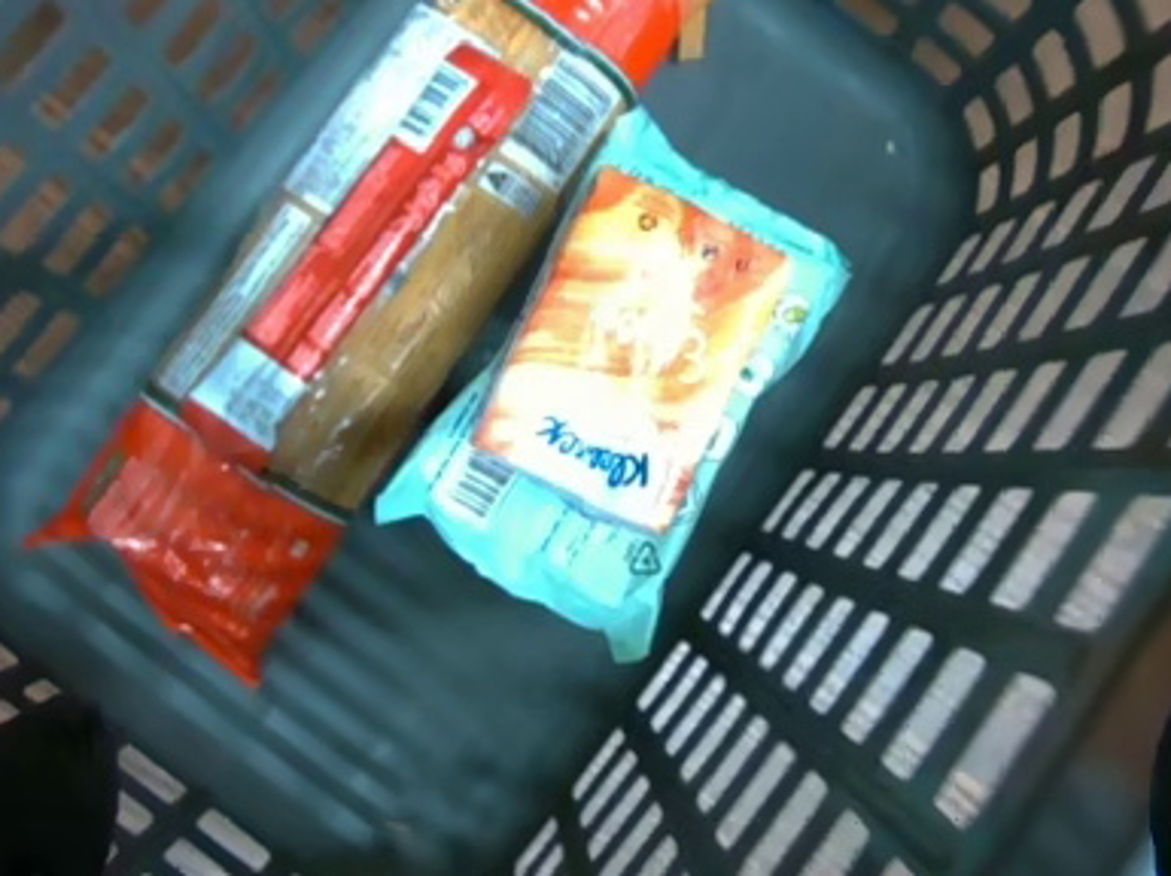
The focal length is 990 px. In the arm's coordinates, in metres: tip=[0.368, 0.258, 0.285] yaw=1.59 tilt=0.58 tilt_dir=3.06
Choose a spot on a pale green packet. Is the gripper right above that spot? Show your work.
Pale green packet: pixel (570, 561)
Going straight down, the gripper lands at: (570, 603)
Offset right in the picture ≈ 0.000 m
Offset up in the picture ≈ 0.011 m
Picture right, in the arm's axes = (cos(yaw), sin(yaw)) = (cos(1.59), sin(1.59)) = (-0.019, 1.000)
Picture up, in the arm's axes = (-sin(yaw), cos(yaw)) = (-1.000, -0.019)
Move = offset right × picture right + offset up × picture up = 0.000 × (-0.019, 1.000) + 0.011 × (-1.000, -0.019) = (-0.011, 0.000) m
New position = tip + move = (0.368, 0.258) + (-0.011, 0.000) = (0.357, 0.258) m
Distance to move = √((-0.011)² + 0.000²) = 0.011 m
Lined up (within 0.02 m)? 0.011 < 0.02, so yes
